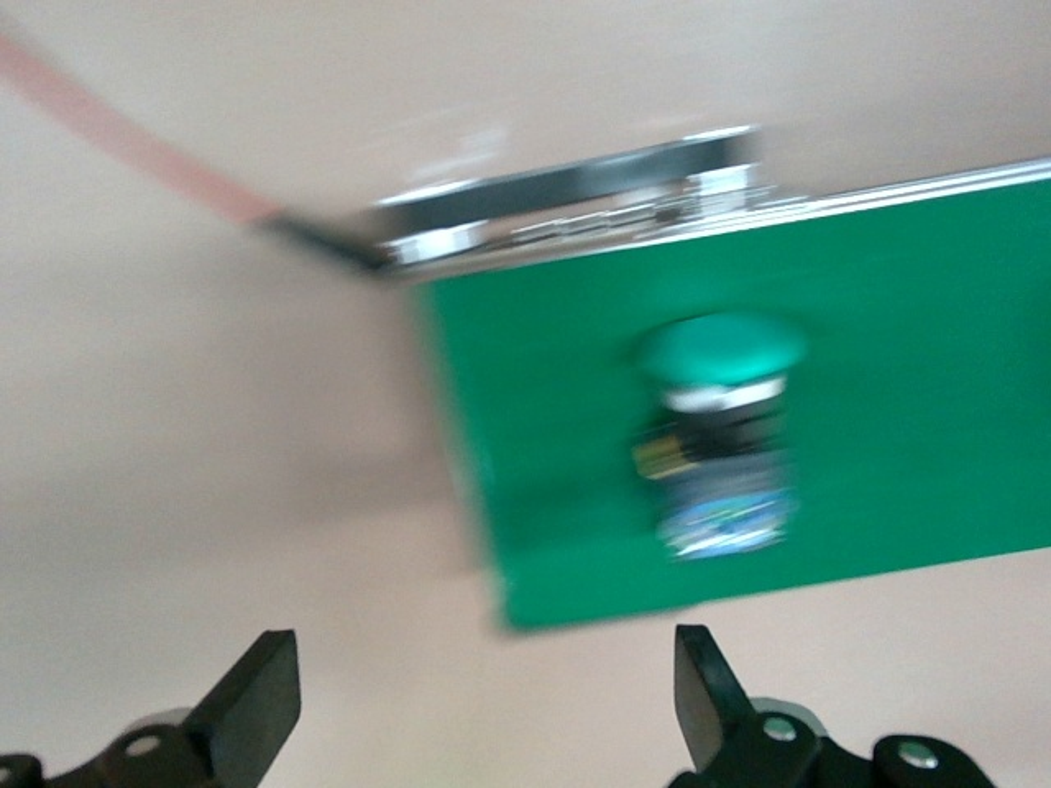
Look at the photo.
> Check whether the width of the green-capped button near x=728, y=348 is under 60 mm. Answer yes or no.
Yes
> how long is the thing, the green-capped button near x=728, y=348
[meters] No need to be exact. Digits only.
0.06
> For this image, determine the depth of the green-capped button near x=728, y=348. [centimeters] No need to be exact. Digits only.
21
